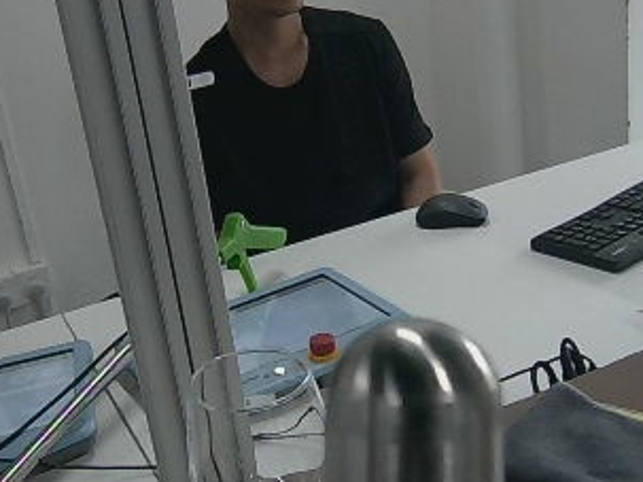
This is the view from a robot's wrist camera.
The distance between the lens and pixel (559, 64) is 251 cm.
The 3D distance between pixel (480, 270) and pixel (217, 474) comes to 84 cm.
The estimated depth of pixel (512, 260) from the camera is 132 cm.
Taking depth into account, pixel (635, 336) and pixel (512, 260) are 27 cm apart.
